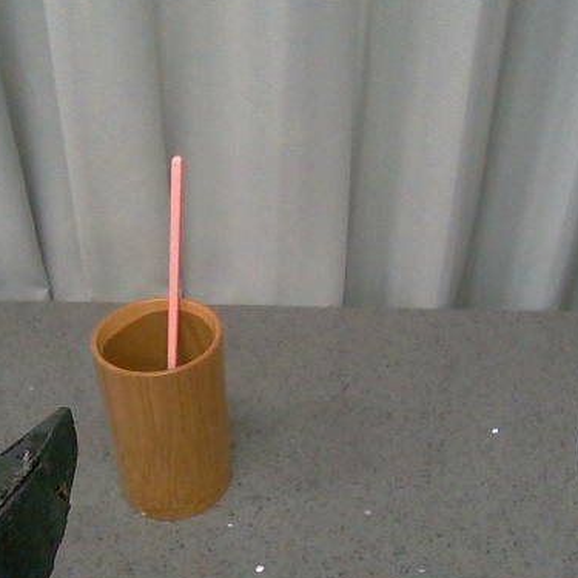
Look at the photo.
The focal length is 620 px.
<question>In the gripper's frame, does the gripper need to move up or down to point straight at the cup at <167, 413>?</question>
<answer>Down.</answer>
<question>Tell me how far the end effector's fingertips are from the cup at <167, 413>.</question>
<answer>11.0 in.</answer>
